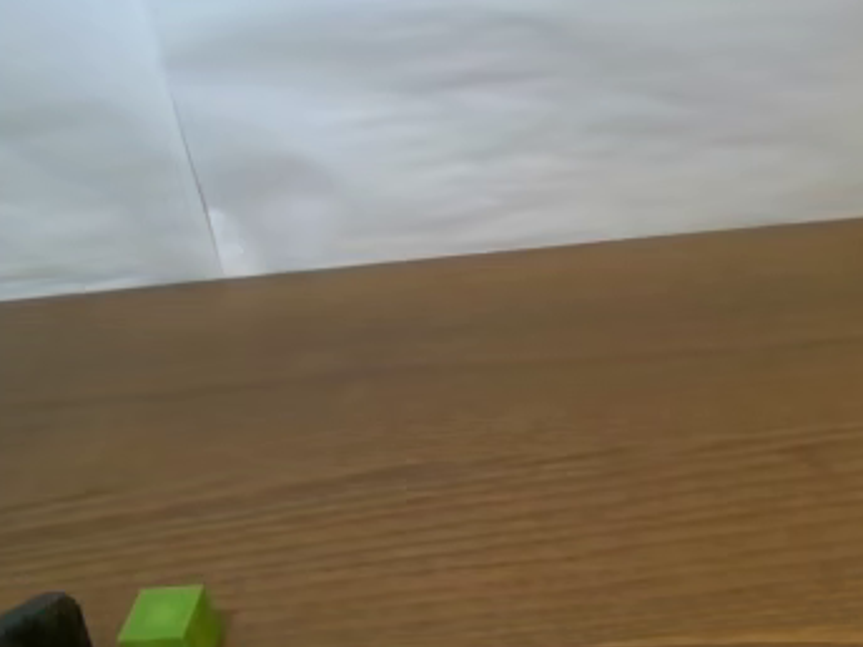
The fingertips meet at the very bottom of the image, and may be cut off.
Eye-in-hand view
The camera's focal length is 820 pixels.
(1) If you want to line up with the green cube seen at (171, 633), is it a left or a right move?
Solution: Left.
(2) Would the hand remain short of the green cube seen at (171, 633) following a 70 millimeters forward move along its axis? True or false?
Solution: True.
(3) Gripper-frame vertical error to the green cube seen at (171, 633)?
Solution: 156 millimeters down.
